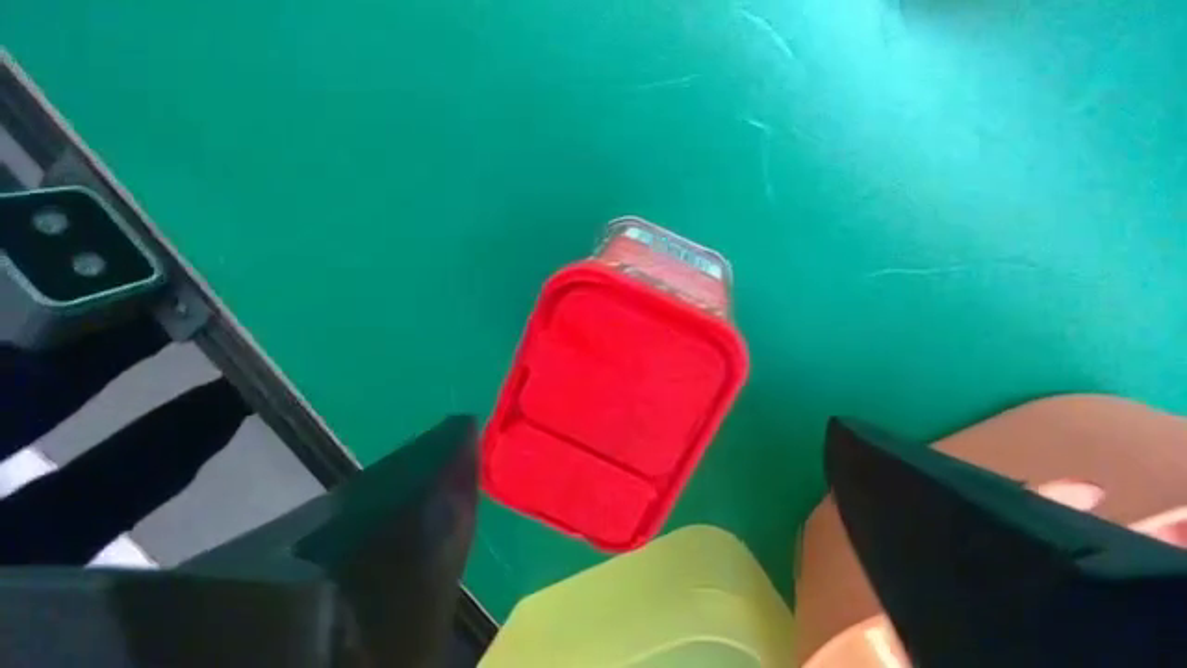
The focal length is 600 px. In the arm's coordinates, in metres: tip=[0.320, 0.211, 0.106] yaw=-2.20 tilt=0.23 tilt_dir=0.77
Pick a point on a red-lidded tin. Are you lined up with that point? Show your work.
Red-lidded tin: at (616, 401)
Going straight down, the gripper lands at: (672, 391)
Error right in the picture: about -0.012 m
Error up in the picture: about -0.002 m
Picture right, in the arm's axes = (cos(yaw), sin(yaw)) = (cos(-2.20), sin(-2.20)) = (-0.589, -0.808)
Picture up, in the arm's axes = (-sin(yaw), cos(yaw)) = (0.808, -0.589)
Move = error right * picture right + error up * picture up = -0.012 * (-0.589, -0.808) + (-0.002) * (0.808, -0.589) = (0.005, 0.011) m
New position = tip + move = (0.320, 0.211) + (0.005, 0.011) = (0.325, 0.222) m
Distance to move = sqrt(0.005^2 + 0.011^2) = 0.012 m
Lined up (within 0.02 m)? 0.012 < 0.02, so yes
